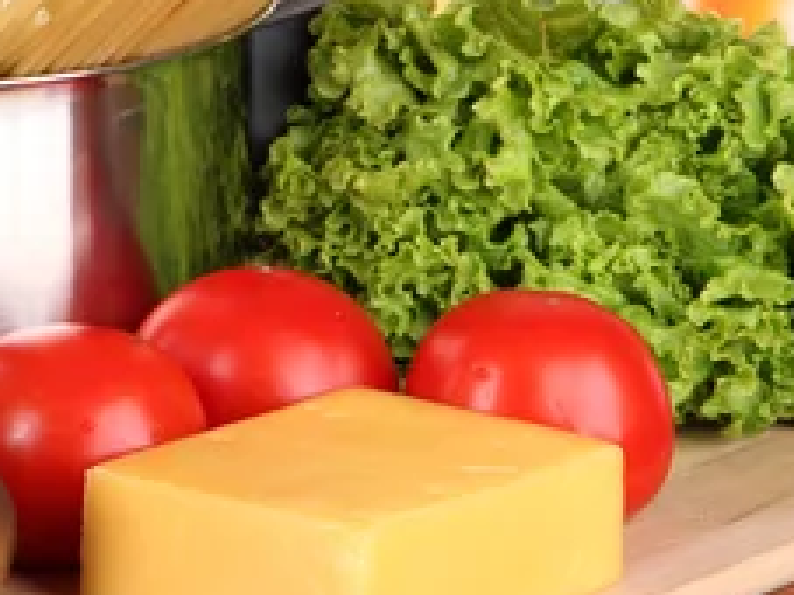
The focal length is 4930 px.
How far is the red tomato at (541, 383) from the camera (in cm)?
118.6
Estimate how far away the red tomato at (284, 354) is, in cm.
120.3
